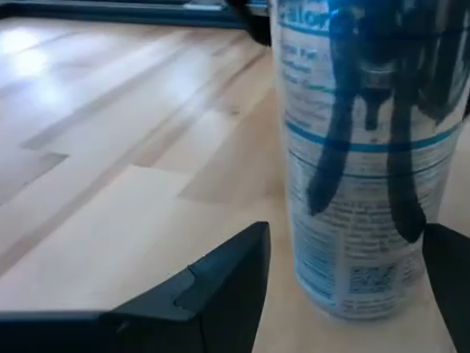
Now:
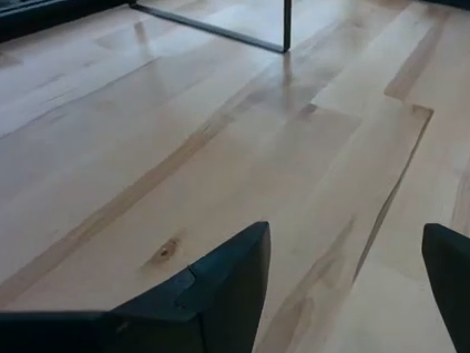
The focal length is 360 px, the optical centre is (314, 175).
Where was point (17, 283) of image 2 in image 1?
out of view
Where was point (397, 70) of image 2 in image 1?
[76, 109]
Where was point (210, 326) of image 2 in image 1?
on the gripper
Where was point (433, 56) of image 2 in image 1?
[143, 84]
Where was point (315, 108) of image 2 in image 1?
out of view
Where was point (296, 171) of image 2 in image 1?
out of view
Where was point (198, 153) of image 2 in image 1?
out of view
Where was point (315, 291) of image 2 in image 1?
out of view
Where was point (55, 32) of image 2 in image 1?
out of view
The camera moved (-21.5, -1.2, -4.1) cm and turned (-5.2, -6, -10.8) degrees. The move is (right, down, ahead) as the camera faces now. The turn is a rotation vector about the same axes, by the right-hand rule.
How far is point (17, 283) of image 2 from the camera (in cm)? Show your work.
Same point in image 1: out of view, so can't triangulate
Depth ≈ 15.2 cm
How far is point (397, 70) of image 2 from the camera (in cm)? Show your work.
Same point in image 1: (76, 109)
Lens distortion: small
With the camera's turn undone = (76, 109) rotated by (5.2, 6, 10.8) degrees = (140, 41)
Parallax in x = 140 − 397 = -257 px
Pixels from centre = 140 − 314 = -174 px
Depth = (focal length × move right − pixels from centre × move ahead) / parallax = (360 × (-21.5) − (-174) × (-4.1)) / (-257) = (-7740 − 713.4) / (-257) = -8453.4 / (-257) = 32.9 cm
